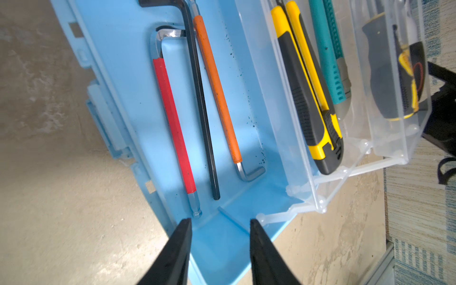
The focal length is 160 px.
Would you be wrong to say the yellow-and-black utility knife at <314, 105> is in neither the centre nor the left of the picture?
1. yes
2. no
2.
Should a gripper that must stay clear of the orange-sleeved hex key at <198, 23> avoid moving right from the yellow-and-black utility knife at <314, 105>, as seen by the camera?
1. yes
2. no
2.
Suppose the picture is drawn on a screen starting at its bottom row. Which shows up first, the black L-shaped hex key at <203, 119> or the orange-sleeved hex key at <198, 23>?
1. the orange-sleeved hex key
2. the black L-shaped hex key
2.
